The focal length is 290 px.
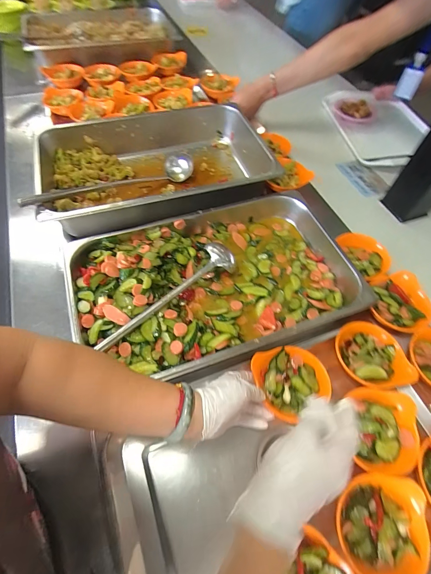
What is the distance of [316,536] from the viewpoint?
365mm

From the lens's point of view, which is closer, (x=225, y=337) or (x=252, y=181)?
(x=225, y=337)

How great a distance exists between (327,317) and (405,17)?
0.692 m

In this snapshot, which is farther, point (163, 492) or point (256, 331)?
point (256, 331)

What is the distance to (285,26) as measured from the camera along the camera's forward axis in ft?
3.758

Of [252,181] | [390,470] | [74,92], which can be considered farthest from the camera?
[74,92]

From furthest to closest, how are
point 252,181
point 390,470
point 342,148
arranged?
point 342,148, point 252,181, point 390,470

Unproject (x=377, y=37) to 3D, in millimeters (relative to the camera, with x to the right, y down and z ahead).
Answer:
(370, -570, 664)

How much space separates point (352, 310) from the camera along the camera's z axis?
0.510 metres

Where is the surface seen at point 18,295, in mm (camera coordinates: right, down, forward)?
(-393, 17, 582)

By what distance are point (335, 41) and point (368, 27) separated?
0.072 metres

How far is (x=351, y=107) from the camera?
874 mm

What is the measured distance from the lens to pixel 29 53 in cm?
95.1

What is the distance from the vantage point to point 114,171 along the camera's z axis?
75.3cm

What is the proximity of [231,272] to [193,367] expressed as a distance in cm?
22.1

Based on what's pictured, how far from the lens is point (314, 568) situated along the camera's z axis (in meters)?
0.353

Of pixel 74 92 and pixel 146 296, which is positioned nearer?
pixel 146 296

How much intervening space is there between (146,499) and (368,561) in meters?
0.392

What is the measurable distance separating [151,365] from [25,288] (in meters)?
0.336

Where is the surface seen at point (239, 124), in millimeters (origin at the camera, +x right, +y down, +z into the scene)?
(65, -439, 785)

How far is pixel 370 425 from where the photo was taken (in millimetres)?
437

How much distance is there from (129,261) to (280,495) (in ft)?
1.437

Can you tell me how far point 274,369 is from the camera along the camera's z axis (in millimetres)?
492
